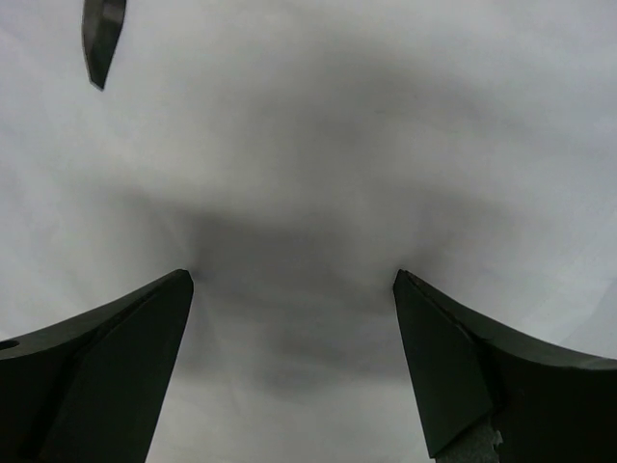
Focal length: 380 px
> From where this photo was taken, how far away is the spot at (479, 319)?
approx. 95 millimeters
> From where this photo was taken, how far away is the spot at (549, 44)?
approx. 109 millimeters
> From where this photo was taken, how far away is the spot at (484, 255)?
approx. 142 millimeters
